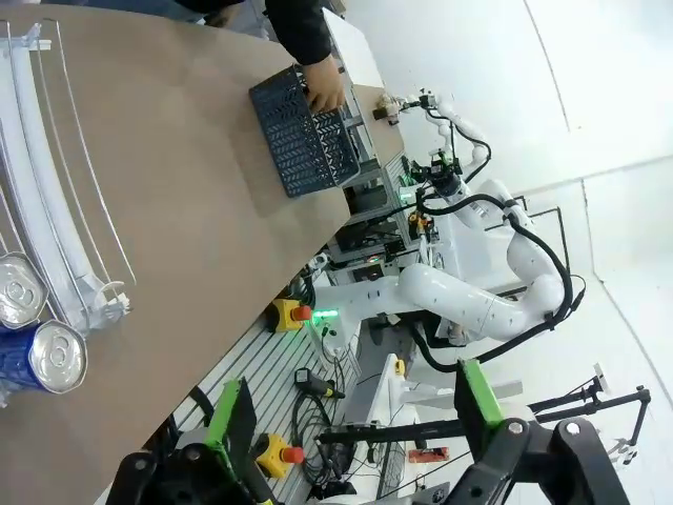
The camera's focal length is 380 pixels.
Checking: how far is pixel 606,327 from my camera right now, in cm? 268.8 cm
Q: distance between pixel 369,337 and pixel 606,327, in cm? 212.5 cm
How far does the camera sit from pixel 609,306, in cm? 293.1 cm
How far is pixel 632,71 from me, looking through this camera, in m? 2.592 m
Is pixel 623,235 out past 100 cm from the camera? Yes
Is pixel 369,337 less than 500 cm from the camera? Yes
